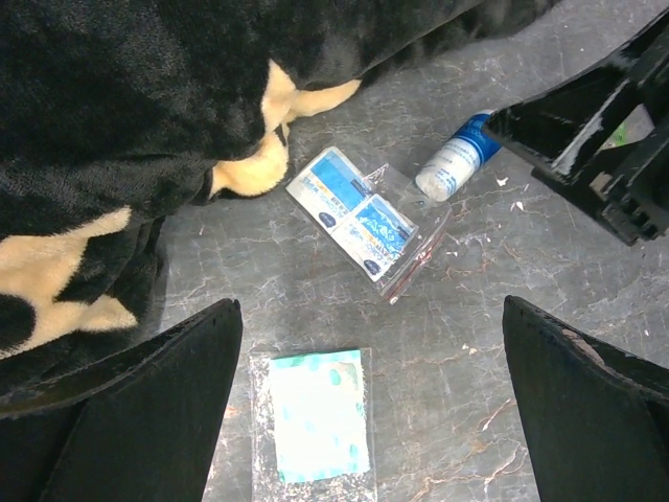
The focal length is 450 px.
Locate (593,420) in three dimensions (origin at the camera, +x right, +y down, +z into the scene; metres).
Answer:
(0.050, 0.033, 0.083)

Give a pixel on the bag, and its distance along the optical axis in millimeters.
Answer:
[354, 214], 346 millimeters

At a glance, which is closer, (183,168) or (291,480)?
(183,168)

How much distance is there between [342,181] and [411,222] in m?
0.062

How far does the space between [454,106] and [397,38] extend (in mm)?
95

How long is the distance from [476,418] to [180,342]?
0.301 m

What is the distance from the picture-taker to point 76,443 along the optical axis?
0.232ft

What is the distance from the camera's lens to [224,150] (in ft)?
0.846

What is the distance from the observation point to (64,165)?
0.704ft

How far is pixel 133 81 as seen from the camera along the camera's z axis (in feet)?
0.681

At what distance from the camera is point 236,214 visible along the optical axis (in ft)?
1.144

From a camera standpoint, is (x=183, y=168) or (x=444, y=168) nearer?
(x=183, y=168)

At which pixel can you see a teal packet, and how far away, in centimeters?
(318, 416), 33.0 centimeters

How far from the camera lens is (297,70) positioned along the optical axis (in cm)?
26.1

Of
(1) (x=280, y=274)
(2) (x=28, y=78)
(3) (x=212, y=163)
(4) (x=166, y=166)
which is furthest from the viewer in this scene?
(1) (x=280, y=274)

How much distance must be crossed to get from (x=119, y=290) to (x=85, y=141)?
0.111 meters

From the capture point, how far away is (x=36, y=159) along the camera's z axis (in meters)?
0.203

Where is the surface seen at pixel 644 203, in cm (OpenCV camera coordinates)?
(16.1, -2.5, 21.9)

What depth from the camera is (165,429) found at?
9.9 centimetres
